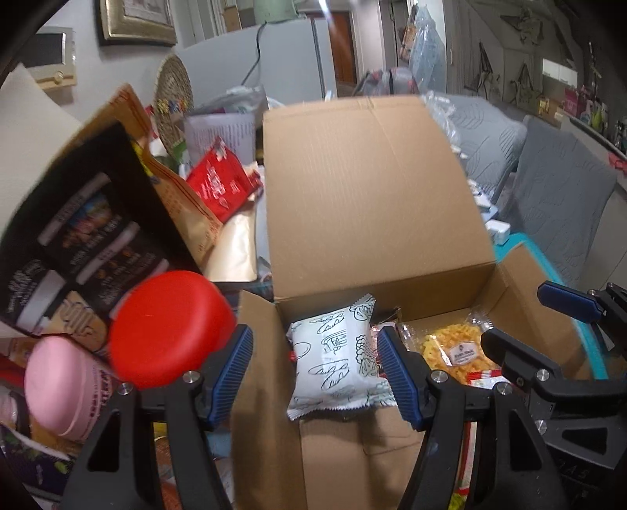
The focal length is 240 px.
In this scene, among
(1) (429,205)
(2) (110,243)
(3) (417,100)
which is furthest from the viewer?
(3) (417,100)

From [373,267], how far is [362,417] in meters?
0.147

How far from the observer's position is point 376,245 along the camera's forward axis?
0.697ft

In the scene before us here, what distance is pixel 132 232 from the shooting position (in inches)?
6.34

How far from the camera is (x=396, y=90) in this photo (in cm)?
44.2

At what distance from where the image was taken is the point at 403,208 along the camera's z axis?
0.720 feet

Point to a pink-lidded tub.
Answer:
[58,385]

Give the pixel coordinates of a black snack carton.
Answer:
(78, 235)

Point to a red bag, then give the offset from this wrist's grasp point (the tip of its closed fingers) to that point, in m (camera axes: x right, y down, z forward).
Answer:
(219, 184), offset (-0.136, -0.154, 0.192)

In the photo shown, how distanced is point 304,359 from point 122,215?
0.188 meters

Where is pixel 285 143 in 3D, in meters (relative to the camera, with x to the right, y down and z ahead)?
(-0.031, -0.139, 0.250)

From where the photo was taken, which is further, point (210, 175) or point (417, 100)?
point (210, 175)

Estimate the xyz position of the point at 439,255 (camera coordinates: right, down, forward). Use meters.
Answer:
(0.121, -0.009, 0.206)

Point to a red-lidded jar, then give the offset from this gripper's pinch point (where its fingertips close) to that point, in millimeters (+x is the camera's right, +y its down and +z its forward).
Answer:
[169,326], offset (-87, 2, -6)

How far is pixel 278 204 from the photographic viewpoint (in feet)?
0.750

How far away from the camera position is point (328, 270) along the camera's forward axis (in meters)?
0.209

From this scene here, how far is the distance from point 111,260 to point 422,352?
0.302 metres

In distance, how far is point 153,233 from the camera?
17.9 cm

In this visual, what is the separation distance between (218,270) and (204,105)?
31.1cm

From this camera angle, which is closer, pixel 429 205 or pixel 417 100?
pixel 429 205

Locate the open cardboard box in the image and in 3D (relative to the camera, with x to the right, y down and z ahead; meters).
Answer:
(368,188), at (0.056, -0.077, 0.227)

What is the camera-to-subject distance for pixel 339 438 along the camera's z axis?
0.187m
